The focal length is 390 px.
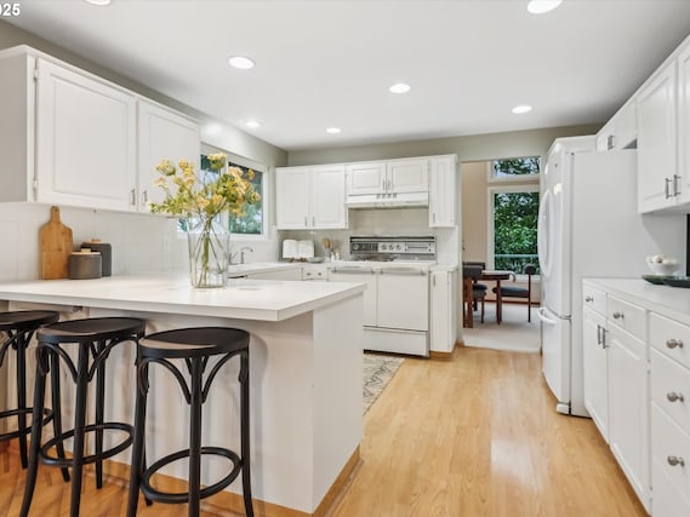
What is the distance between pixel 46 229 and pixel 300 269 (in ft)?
7.79

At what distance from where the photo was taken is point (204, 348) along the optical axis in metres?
1.28

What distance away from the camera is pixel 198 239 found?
187 cm

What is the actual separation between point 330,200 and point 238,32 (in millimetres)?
2475

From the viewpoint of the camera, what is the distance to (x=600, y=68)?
8.68ft

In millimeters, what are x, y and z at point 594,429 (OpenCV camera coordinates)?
(1556, 1065, 2388)

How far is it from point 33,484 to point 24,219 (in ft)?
4.77

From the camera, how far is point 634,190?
242cm

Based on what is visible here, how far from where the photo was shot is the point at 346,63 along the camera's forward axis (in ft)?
8.61

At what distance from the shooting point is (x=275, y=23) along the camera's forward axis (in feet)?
7.13

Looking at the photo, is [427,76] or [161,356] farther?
[427,76]

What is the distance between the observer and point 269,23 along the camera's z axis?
2175mm

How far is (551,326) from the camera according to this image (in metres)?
2.89

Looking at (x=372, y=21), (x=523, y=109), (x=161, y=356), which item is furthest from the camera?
(x=523, y=109)

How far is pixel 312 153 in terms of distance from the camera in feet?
16.4

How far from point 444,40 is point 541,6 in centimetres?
54

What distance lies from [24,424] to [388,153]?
3993mm

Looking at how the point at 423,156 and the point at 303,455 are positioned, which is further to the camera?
the point at 423,156

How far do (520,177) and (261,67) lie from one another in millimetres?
6013

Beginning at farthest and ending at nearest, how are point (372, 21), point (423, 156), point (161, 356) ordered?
point (423, 156)
point (372, 21)
point (161, 356)

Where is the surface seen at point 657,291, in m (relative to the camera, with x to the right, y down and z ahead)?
(1.50, 0.16, 1.83)

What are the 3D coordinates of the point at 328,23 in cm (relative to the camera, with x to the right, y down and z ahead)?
(-9, -130, 216)

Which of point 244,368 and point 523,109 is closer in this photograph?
point 244,368
